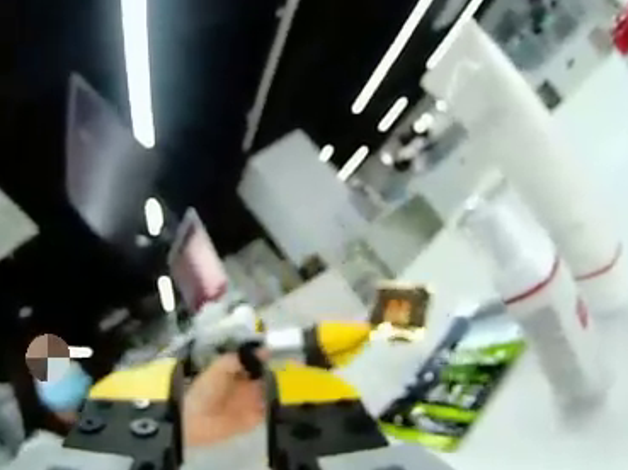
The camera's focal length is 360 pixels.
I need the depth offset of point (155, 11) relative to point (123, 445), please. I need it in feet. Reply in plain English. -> It's 6.5ft deeper.
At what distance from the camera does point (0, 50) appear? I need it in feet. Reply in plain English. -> Approximately 4.4ft.
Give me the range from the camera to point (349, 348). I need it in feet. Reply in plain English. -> It's 1.1ft away.
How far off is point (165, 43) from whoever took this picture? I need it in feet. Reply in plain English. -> 7.8ft from the camera.
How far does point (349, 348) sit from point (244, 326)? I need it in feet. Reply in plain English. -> The distance is about 0.4ft.
